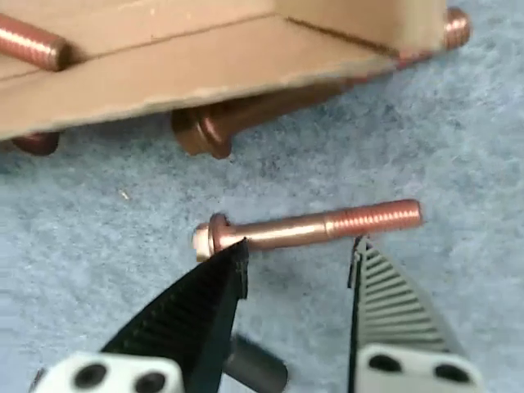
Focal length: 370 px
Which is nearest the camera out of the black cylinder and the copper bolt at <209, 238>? copper bolt
